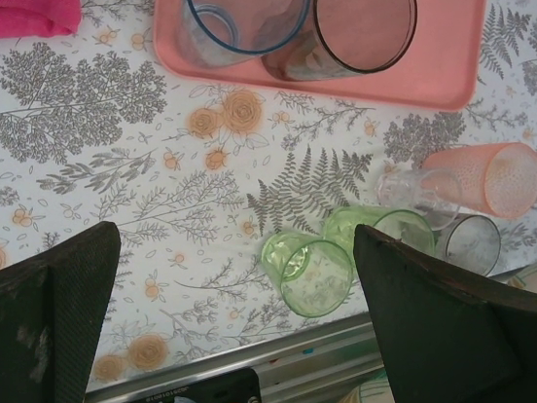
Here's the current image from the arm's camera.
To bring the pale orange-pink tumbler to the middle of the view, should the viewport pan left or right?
right
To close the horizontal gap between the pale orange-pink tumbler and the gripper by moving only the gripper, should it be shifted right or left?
right
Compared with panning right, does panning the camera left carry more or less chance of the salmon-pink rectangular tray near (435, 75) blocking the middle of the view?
less
